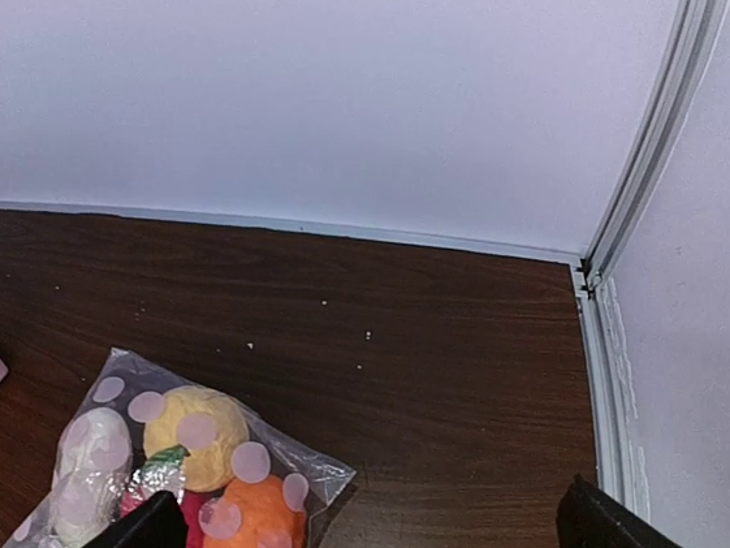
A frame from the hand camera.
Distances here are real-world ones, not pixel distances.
Question: Let me check the distance from the spot at x=458, y=544 to the spot at x=486, y=419. Round it.
Answer: 11 centimeters

Question: Who is nearer to the camera, the spot at x=191, y=490 or the spot at x=690, y=232?
Answer: the spot at x=191, y=490

Question: Please tell me the depth of the spot at x=307, y=224 as seen from the camera. Round it.
Answer: 53 centimeters

Question: If I'm looking through this camera, how far away is the spot at x=458, y=544? Round it.
Answer: 29 centimeters

Question: Is the spot at x=504, y=490 at less than 70 centimeters from the camera?
Answer: yes

